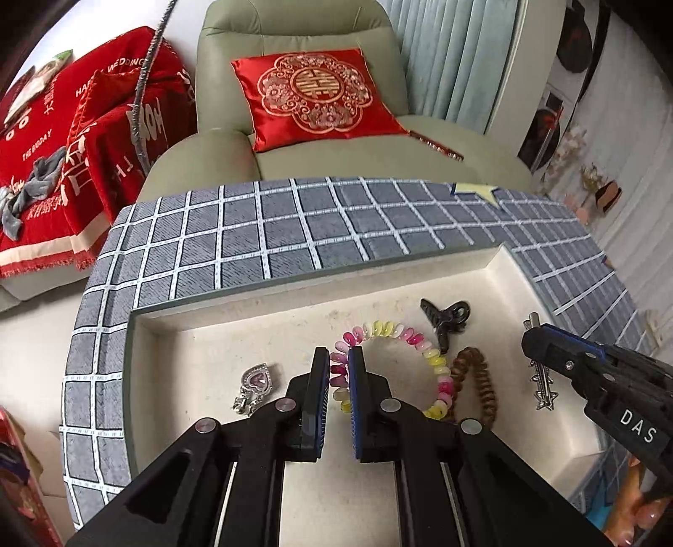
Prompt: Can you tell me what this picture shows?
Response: Black gripper jaws reach over a shallow tray of hair ties, clips and small jewelry on a checked cloth, with a green armchair and a red throw behind.

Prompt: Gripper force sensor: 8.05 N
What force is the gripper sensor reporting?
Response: 8.05 N

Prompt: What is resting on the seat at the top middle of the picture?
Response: A red patterned cushion

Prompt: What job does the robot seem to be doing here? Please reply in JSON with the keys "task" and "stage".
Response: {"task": "picking up or sorting small accessories", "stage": "gripper open, nothing clearly held between the central jaws"}

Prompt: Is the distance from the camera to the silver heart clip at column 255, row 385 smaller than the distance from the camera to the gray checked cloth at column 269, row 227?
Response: yes

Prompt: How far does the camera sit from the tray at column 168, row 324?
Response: 14.2 centimeters

